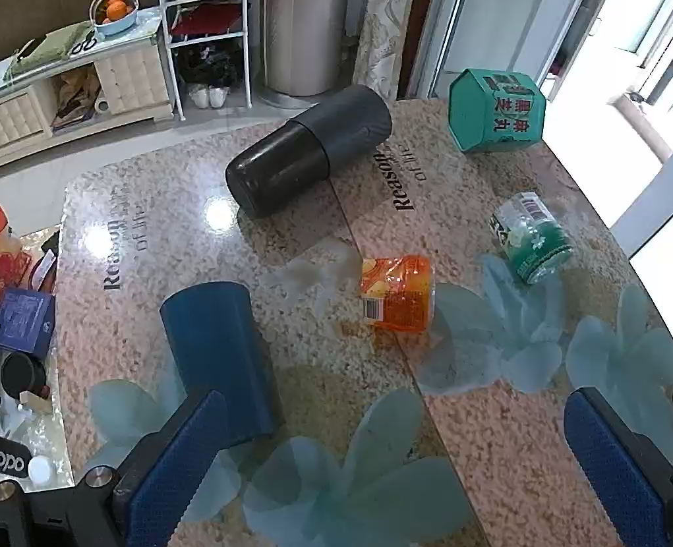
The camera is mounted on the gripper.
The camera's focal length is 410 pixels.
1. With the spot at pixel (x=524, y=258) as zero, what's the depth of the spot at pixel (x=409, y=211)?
~6.7 cm
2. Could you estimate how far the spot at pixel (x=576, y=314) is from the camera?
~37.1 cm
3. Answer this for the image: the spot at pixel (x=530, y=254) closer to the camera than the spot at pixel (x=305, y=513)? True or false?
False
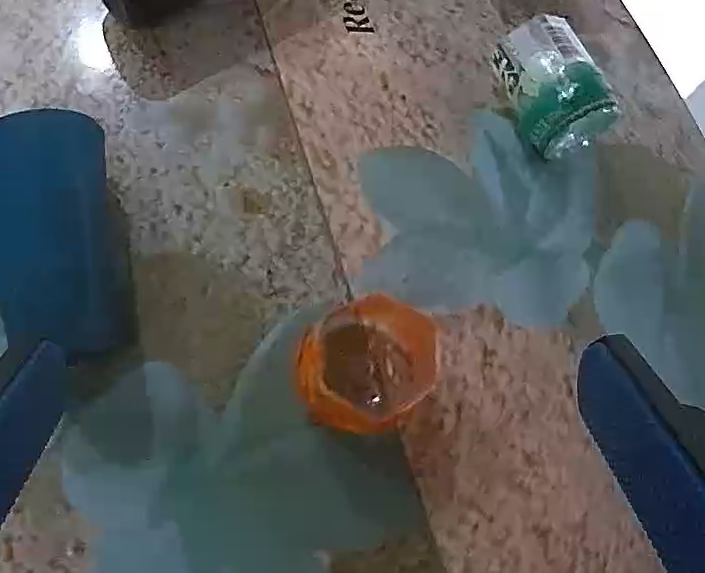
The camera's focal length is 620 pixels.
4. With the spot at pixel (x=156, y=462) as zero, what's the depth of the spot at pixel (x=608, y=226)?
~9.6 cm
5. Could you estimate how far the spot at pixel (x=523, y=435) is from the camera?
~33.1 cm
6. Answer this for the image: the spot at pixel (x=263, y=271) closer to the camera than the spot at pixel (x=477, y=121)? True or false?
True
